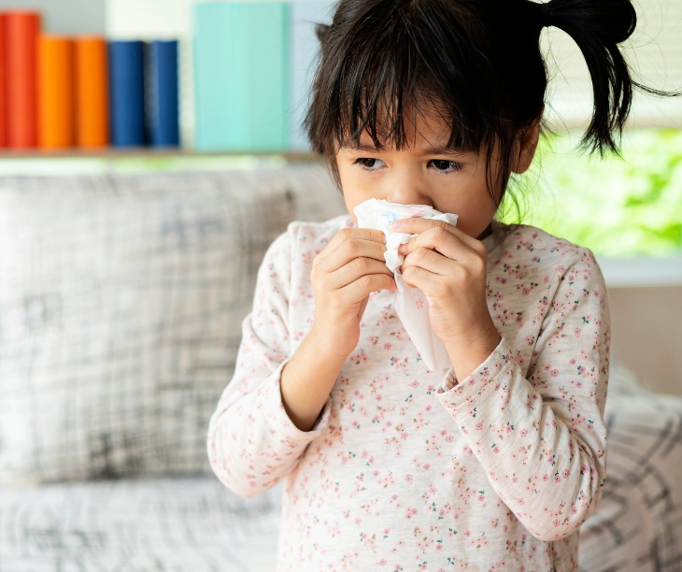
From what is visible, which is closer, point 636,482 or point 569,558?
point 569,558

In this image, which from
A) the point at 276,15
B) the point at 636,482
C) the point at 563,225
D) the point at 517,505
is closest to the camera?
the point at 517,505

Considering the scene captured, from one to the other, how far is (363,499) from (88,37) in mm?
1455

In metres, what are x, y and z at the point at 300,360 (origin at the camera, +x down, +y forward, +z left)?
(0.07, 0.80, 0.04)

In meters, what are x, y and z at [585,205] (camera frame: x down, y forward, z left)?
(-0.24, 2.45, -0.72)

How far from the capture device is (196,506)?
4.67 feet

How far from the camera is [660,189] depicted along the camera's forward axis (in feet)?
8.07

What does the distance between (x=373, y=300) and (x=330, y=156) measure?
0.16m

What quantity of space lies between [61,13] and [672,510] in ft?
5.97

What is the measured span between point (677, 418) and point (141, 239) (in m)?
0.94

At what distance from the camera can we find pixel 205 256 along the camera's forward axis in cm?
148

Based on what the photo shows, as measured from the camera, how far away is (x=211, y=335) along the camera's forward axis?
1.47 m

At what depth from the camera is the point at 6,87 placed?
1.92 m

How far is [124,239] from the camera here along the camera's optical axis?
1475 mm

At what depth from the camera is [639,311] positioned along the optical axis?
235 centimetres

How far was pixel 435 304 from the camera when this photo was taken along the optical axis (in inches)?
29.0

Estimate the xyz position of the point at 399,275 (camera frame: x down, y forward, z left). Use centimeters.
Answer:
(-1, 77, -5)

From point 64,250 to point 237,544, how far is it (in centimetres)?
58

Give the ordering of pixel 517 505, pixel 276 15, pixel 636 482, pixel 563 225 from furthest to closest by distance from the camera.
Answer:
pixel 563 225 → pixel 276 15 → pixel 636 482 → pixel 517 505

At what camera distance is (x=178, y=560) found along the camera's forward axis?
1246 mm

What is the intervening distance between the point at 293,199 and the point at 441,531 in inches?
35.7

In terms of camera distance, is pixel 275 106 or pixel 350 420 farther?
pixel 275 106

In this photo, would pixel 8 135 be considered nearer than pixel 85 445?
No
